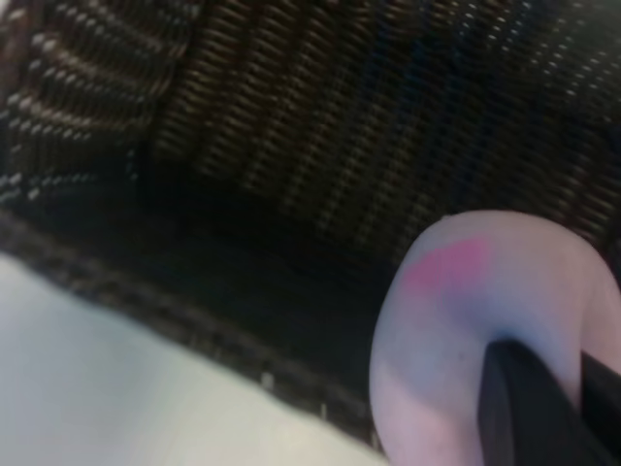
Camera distance of the spot at pixel (x=82, y=336), in m? Roughly 0.317 m.
Calculate the distance from the spot at pixel (x=603, y=191) to the spot at pixel (x=362, y=193). (in m) It comes to 0.143 m.
what depth is the spot at pixel (x=539, y=175) at
(in m) 0.304 m, roughly.
What depth would a depth sensor at the camera report for the spot at pixel (x=190, y=368), in m? It's 0.310 m away.
Give me the direct distance from the spot at pixel (x=539, y=175) to the spot at pixel (x=190, y=368). (in m) approx 0.245 m
What's the camera's distance to the spot at pixel (x=260, y=165), in m? The spot at pixel (x=260, y=165) sits about 0.322 m away.
